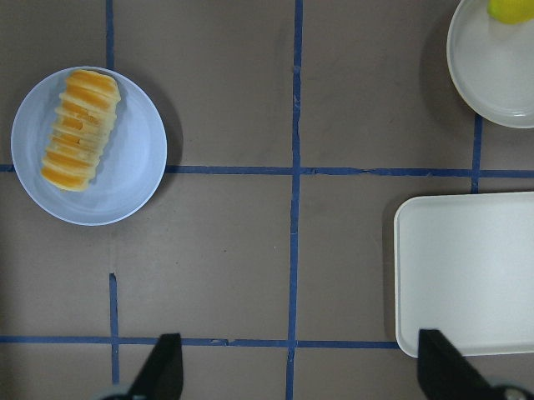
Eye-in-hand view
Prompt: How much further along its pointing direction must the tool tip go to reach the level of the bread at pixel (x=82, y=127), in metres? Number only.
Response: 0.323

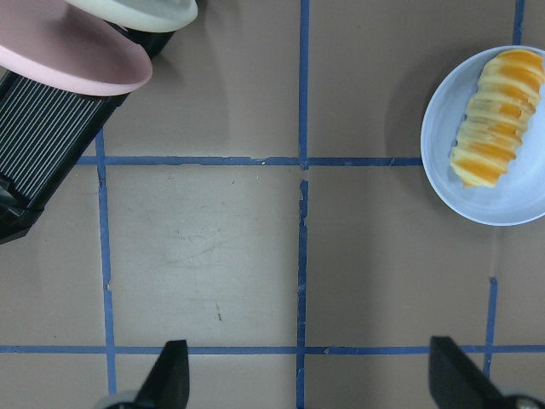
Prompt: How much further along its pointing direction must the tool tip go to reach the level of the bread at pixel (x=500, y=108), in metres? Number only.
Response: 0.277

